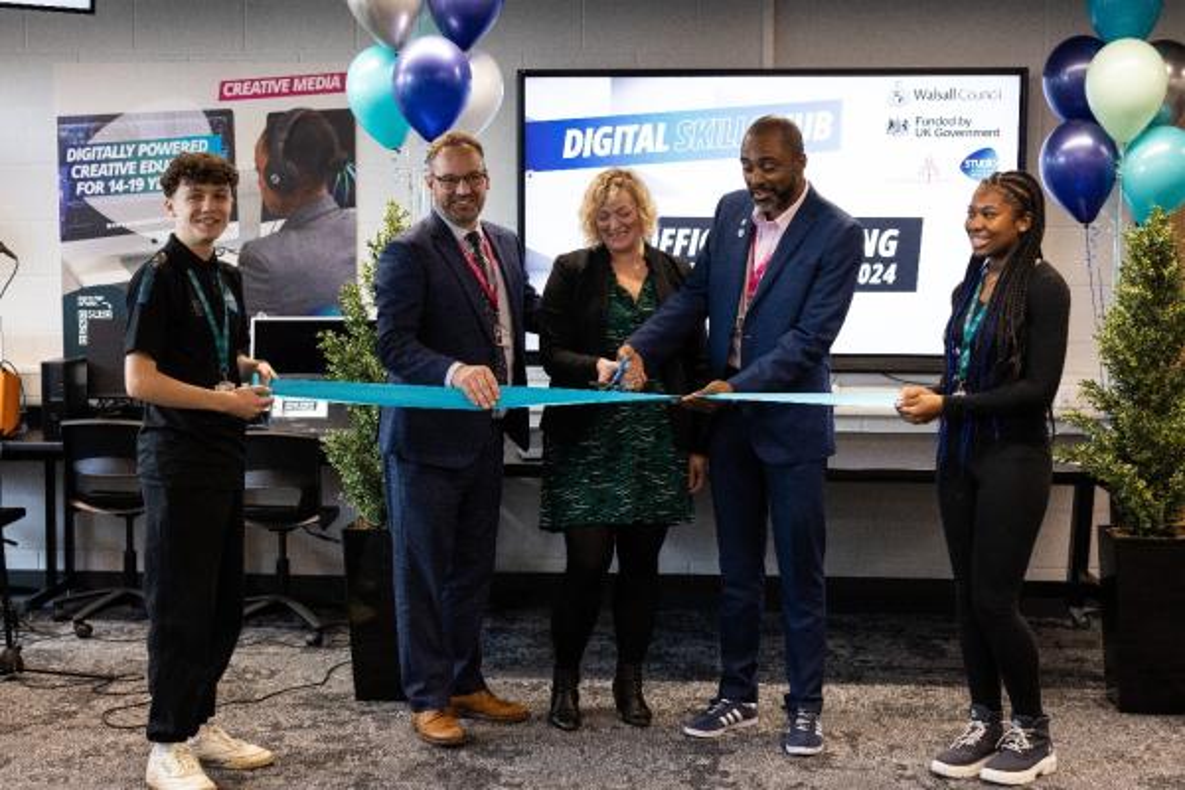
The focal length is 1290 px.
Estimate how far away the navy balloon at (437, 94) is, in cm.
441.8
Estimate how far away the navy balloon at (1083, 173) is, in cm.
476.6
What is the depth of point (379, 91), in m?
4.811
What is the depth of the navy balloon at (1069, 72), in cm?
485.2
